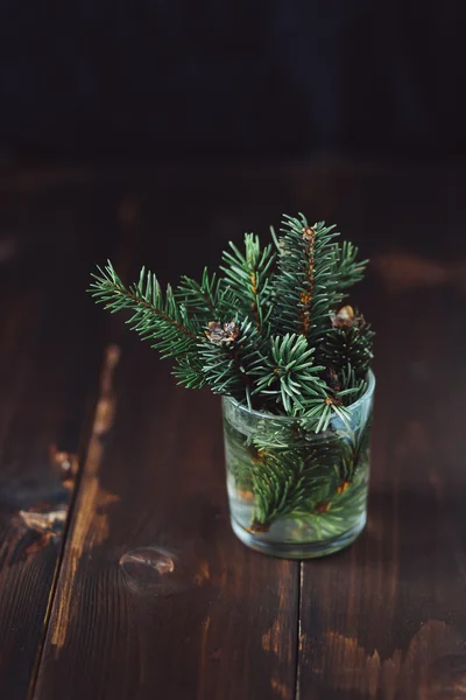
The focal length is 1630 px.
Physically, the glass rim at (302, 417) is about 8.0 cm in length.
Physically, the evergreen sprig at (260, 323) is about 14.9 cm in length.
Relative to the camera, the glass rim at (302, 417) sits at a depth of 83.5 cm.
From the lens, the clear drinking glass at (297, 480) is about 86.4 cm away.
